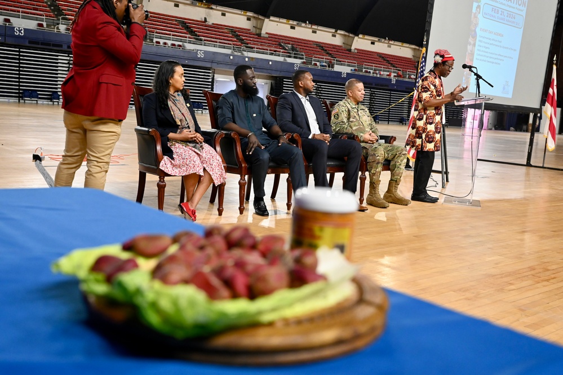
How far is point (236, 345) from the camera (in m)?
0.545
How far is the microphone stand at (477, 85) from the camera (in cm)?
541.0
